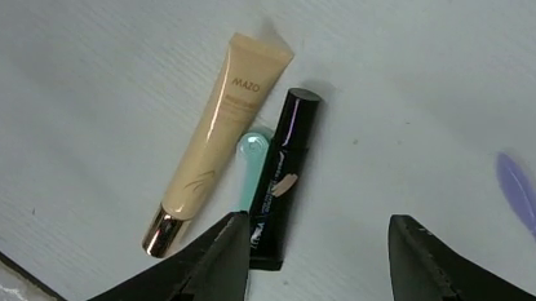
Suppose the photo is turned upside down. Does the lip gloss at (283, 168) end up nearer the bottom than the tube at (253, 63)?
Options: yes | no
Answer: no
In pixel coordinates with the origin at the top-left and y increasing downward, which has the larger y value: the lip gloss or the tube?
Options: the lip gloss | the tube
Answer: the lip gloss
